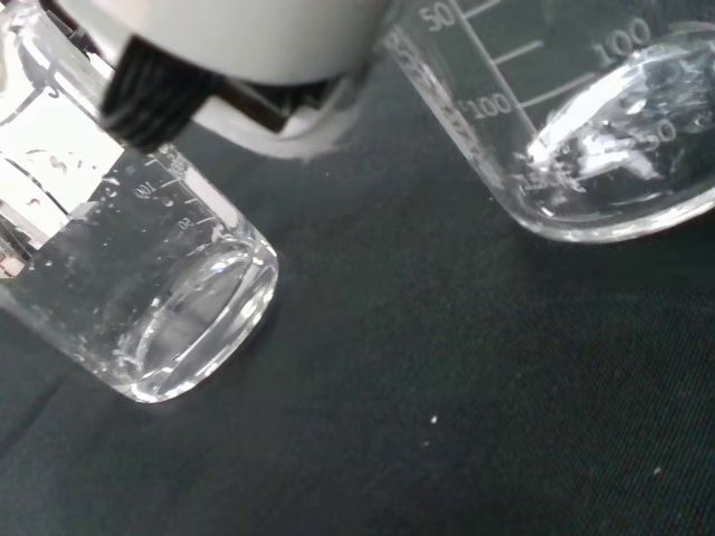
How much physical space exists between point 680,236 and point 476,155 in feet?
0.132

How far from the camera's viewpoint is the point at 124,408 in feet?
0.703

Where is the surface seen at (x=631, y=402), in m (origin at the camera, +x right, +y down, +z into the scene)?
(0.042, 0.021, 0.107)

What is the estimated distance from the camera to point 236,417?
0.564 ft

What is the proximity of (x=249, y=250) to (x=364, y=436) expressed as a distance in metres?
0.085

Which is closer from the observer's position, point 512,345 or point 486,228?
point 512,345

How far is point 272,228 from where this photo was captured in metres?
0.244

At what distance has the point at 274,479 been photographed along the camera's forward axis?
14.6cm

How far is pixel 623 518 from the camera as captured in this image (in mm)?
95

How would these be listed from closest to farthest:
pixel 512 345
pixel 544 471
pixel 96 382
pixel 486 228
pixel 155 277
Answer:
pixel 544 471 < pixel 512 345 < pixel 486 228 < pixel 155 277 < pixel 96 382

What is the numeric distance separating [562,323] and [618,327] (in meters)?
0.011

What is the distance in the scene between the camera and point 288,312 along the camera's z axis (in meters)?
0.194

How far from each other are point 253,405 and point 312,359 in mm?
19

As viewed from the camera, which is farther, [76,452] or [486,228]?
[76,452]

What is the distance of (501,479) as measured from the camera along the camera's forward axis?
11.2 centimetres

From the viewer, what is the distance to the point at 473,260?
0.517ft

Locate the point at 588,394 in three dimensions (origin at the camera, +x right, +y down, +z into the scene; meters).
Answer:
(0.037, 0.021, 0.113)

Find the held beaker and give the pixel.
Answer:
(151, 306)
